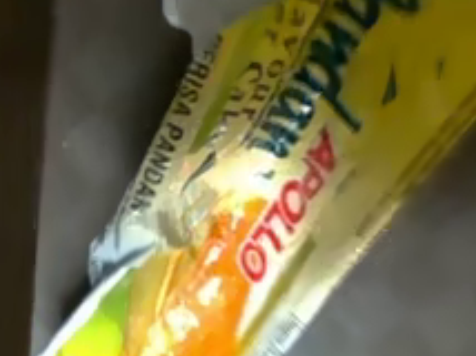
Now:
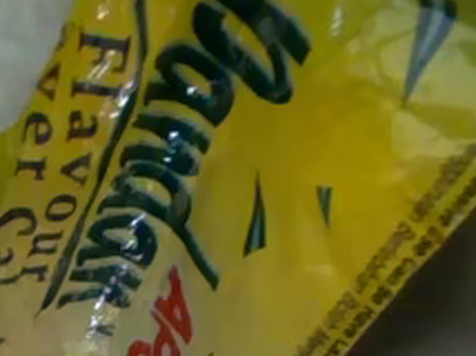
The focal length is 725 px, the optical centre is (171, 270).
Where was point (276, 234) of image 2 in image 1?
[404, 90]
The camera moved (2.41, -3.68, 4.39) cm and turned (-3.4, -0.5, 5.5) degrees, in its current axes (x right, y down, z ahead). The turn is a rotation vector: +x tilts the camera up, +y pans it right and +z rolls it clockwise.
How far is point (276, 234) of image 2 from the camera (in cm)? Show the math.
Match in image 1: (404, 90)
Lens distortion: small
Corrected for the turn = (404, 90) rotated by (3.4, 0.5, -5.5) degrees = (394, 21)
Disparity in y = 21 − 234 = -213 px
Pixels from centre = 21 − 270 = -249 px
Depth = (focal length × move down − pixels from centre × move ahead) ÷ disparity = (725 × (-3.68) − (-249) × 4.39) ÷ (-213) = (-2668 − (-1093.11)) ÷ (-213) = -1574.89 ÷ (-213) = 7.4 cm
